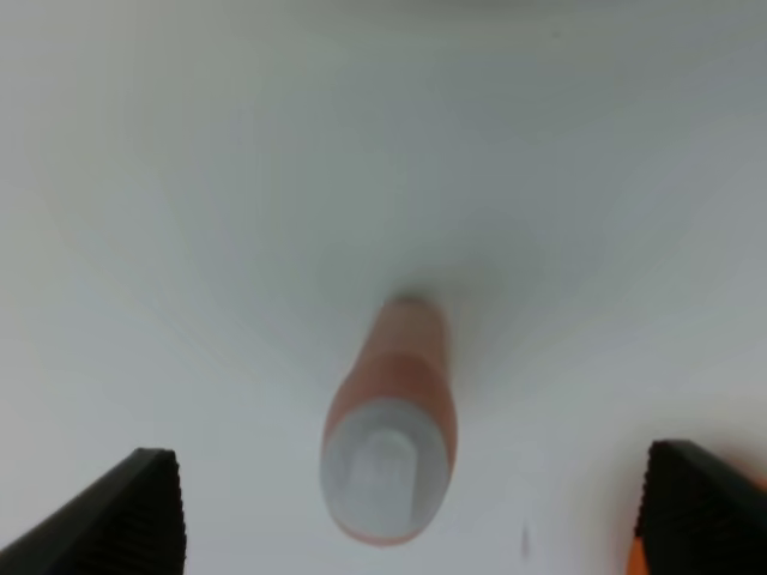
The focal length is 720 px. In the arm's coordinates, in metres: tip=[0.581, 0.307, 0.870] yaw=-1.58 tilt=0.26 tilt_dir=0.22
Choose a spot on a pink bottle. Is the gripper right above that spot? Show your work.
Pink bottle: pixel (390, 433)
Spot straight below the gripper: (416, 364)
Offset right in the image: about -0.006 m
Offset up in the image: about -0.008 m
Image right, in the arm's axes = (cos(yaw), sin(yaw)) = (cos(-1.58), sin(-1.58)) = (-0.009, -1.000)
Image up, in the arm's axes = (-sin(yaw), cos(yaw)) = (1.000, -0.009)
Move = offset right * image right + offset up * image up = -0.006 * (-0.009, -1.000) + (-0.008) * (1.000, -0.009) = (-0.008, 0.006) m
Goal = tip + move = (0.581, 0.307) + (-0.008, 0.006) = (0.573, 0.313) m
Length of the move = sqrt((-0.008)^2 + 0.006^2) = 0.010 m
Lined up (within 0.02 m)? 0.010 < 0.02, so yes
